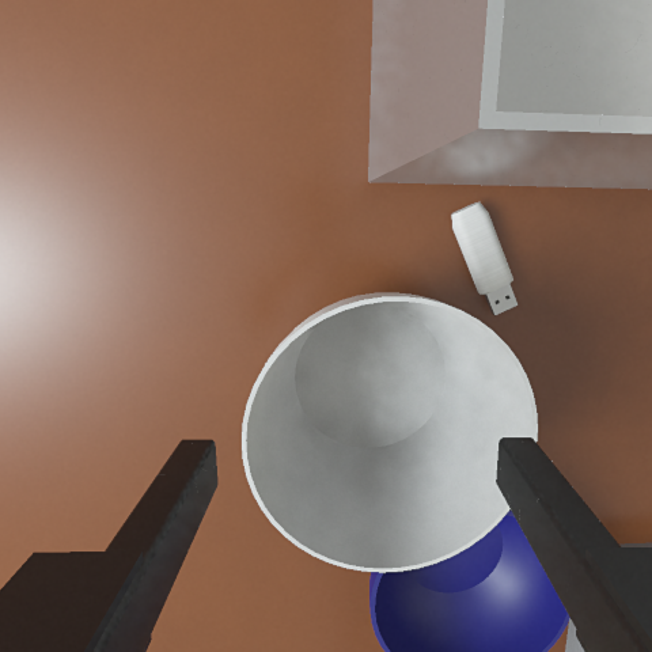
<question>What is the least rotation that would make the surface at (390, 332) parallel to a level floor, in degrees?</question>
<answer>0 deg</answer>
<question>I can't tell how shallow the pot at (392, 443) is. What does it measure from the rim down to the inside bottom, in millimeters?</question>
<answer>70 mm</answer>
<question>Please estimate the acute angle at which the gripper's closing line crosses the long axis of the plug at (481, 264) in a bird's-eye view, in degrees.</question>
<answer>66 deg</answer>
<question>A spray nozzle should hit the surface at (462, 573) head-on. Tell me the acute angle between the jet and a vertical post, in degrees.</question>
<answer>0 deg</answer>
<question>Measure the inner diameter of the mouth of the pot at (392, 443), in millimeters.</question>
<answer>100 mm</answer>
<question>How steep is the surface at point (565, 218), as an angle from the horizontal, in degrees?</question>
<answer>0 deg</answer>
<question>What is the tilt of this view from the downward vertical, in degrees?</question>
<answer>13 deg</answer>
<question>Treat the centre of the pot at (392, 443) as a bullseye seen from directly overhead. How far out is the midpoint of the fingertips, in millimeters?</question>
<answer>16 mm</answer>
